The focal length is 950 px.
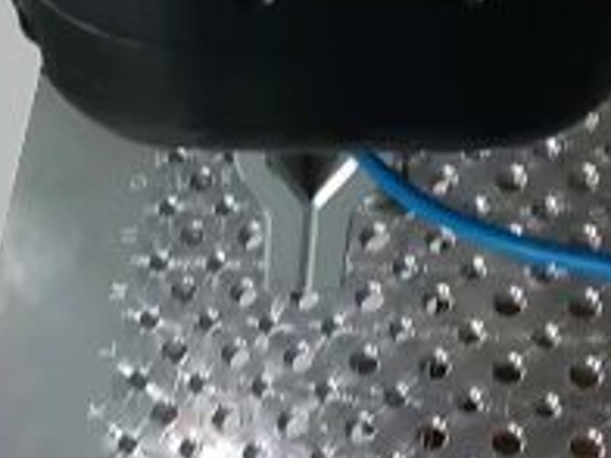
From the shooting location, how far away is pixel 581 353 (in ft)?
0.886

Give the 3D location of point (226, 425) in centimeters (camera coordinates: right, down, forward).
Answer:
(-2.4, 5.9, 28.4)

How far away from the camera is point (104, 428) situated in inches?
11.47

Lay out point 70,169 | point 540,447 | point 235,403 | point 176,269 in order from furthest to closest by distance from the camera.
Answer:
point 70,169 > point 176,269 > point 235,403 > point 540,447

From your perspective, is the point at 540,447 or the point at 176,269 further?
the point at 176,269

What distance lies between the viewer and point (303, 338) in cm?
29.0

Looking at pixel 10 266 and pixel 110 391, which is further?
pixel 10 266

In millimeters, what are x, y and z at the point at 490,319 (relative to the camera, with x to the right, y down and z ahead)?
(53, 26, 279)

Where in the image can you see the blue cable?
(559, 260)

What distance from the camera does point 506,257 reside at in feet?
0.935

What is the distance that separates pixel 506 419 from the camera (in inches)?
10.55

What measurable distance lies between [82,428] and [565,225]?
15.9 cm

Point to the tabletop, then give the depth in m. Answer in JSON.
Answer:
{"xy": [497, 434], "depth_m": 0.268}

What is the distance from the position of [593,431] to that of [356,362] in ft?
0.220

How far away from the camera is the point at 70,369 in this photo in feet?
0.989

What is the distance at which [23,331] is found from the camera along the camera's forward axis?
0.310m

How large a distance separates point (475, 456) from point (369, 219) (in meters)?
0.078

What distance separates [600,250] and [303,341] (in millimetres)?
89

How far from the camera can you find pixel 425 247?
0.957ft
